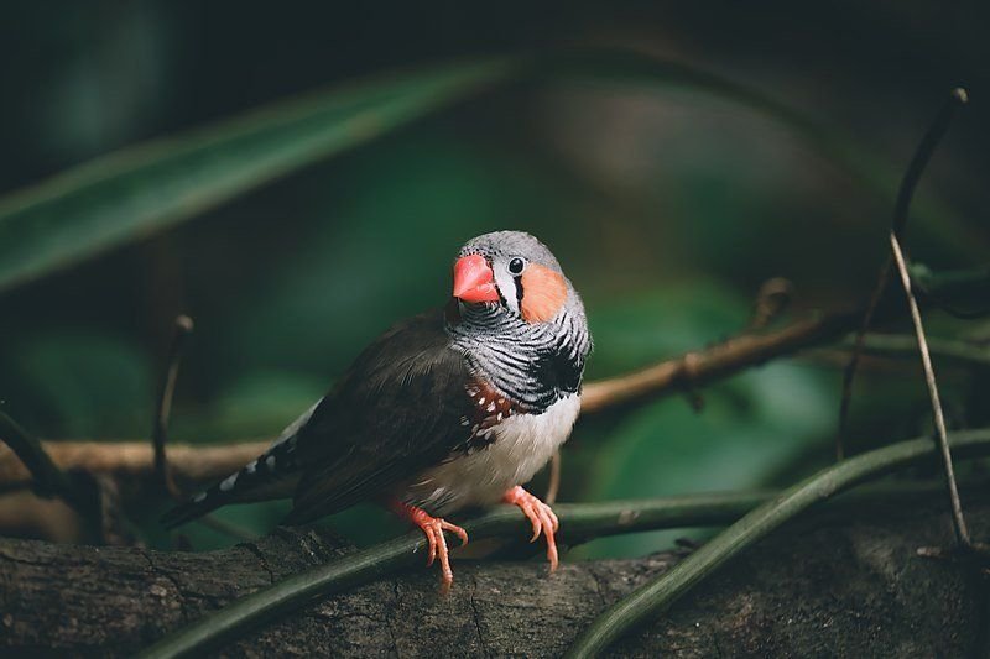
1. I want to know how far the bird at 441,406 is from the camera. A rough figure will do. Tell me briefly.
About 32 cm from the camera.
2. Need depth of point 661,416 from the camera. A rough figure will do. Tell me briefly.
47 cm.
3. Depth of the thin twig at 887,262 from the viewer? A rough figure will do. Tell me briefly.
The thin twig at 887,262 sits about 36 cm away.
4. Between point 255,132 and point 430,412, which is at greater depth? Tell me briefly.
Point 255,132, I'd say.
